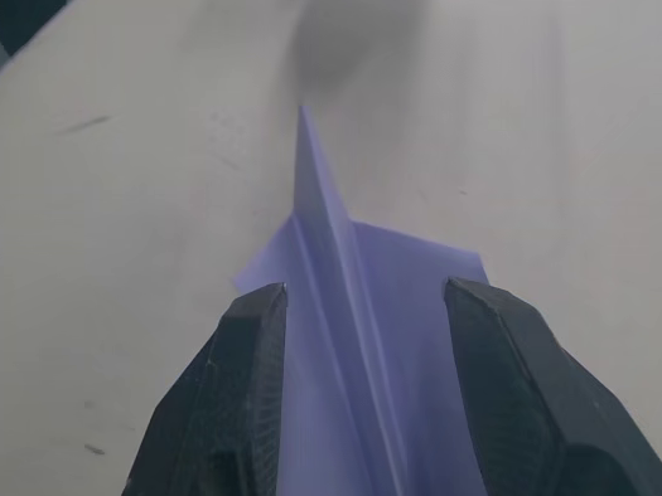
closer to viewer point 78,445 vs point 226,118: Point 78,445.
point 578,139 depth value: 21.8 cm.
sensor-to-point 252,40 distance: 22.0 cm.
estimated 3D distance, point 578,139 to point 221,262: 16.6 cm.
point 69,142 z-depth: 17.8 cm.
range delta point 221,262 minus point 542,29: -10.4 cm.
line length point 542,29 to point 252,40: 15.3 cm.
